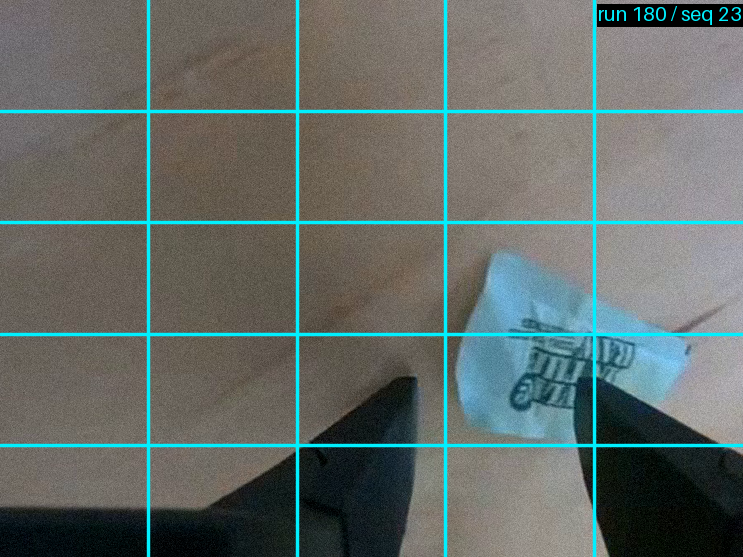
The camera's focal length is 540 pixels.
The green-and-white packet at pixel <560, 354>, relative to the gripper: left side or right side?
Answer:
Looks like right.
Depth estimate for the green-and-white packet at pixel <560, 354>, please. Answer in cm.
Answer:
11.7 centimeters, roughly.
